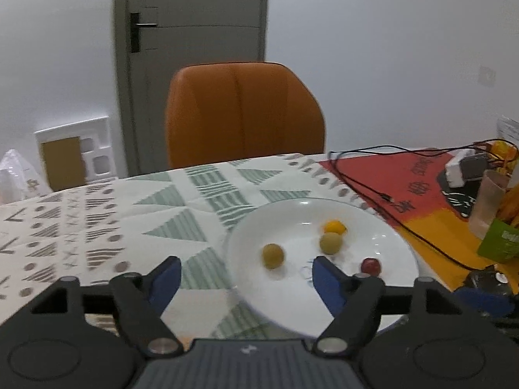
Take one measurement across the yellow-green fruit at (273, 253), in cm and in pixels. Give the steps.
Physical size ≈ 2.7 cm
Endpoints: (273, 243), (273, 268)
Size in the image = 268 - 243 = 25 px
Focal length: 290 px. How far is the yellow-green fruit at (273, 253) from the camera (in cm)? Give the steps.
Distance from the camera = focal length · physical size / size in the image = 290 · 2.7 / 25 = 31.3 cm
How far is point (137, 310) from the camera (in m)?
0.075
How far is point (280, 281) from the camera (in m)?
0.289
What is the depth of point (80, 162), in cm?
142.7
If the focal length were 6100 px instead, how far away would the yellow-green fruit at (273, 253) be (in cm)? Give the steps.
Distance from the camera = focal length · physical size / size in the image = 6100 · 2.7 / 25 = 658.8 cm
